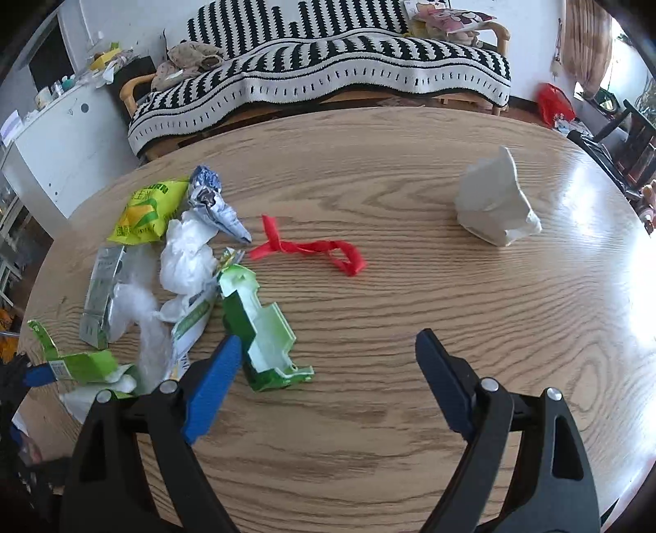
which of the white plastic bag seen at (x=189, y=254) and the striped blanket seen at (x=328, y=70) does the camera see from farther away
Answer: The striped blanket
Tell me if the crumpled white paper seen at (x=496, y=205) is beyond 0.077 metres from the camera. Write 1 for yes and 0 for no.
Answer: 1
